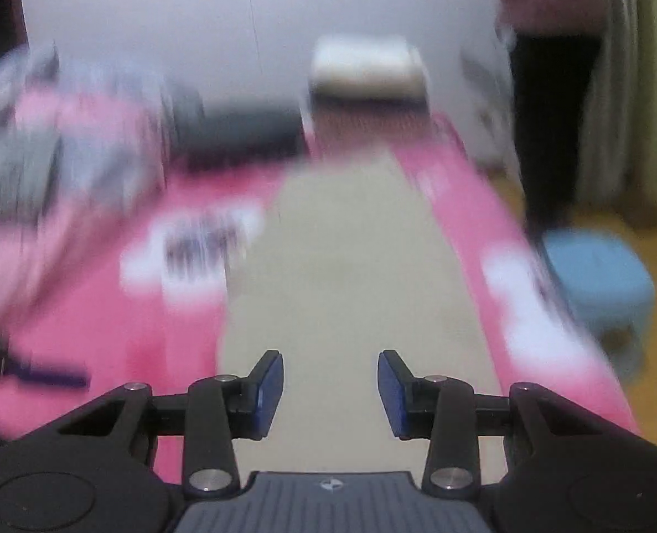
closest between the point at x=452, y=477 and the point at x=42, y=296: point at x=452, y=477
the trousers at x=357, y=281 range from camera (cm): 45
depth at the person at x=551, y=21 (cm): 88
